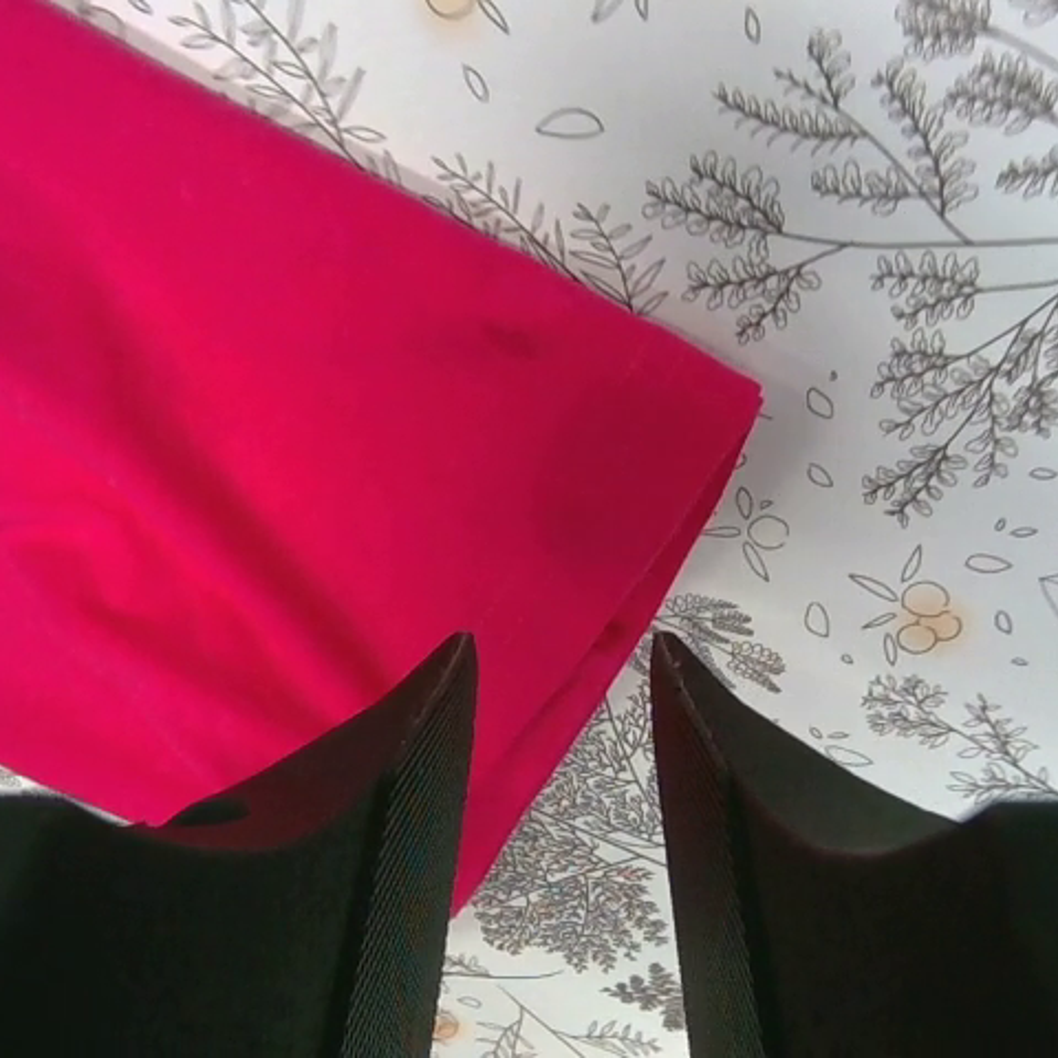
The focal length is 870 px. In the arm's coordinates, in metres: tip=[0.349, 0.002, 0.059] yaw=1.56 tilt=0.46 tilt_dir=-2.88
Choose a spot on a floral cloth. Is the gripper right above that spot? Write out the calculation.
Floral cloth: pixel (973, 225)
Spot straight below the gripper: (588, 552)
Error right in the image ≈ 0.067 m
Error up in the image ≈ 0.067 m
Image right, in the arm's axes = (cos(yaw), sin(yaw)) = (cos(1.56), sin(1.56)) = (0.011, 1.000)
Image up, in the arm's axes = (-sin(yaw), cos(yaw)) = (-1.000, 0.011)
Move = error right · image right + error up · image up = 0.067 · (0.011, 1.000) + 0.067 · (-1.000, 0.011) = (-0.066, 0.068) m
New position = tip + move = (0.349, 0.002) + (-0.066, 0.068) = (0.283, 0.070) m
Distance to move = √((-0.066)² + 0.068²) = 0.095 m
Lined up (within 0.02 m)? 0.095 ≥ 0.02, so no
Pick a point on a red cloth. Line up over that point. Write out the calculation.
Red cloth: pixel (228, 428)
Spot straight below the gripper: (588, 552)
Error right in the image ≈ -0.078 m
Error up in the image ≈ 0.024 m
Image right, in the arm's axes = (cos(yaw), sin(yaw)) = (cos(1.56), sin(1.56)) = (0.011, 1.000)
Image up, in the arm's axes = (-sin(yaw), cos(yaw)) = (-1.000, 0.011)
Move = error right · image right + error up · image up = -0.078 · (0.011, 1.000) + 0.024 · (-1.000, 0.011) = (-0.025, -0.078) m
New position = tip + move = (0.349, 0.002) + (-0.025, -0.078) = (0.324, -0.076) m
Distance to move = √((-0.025)² + (-0.078)²) = 0.082 m
Lined up to begin with (within 0.02 m)? 0.082 ≥ 0.02, so no
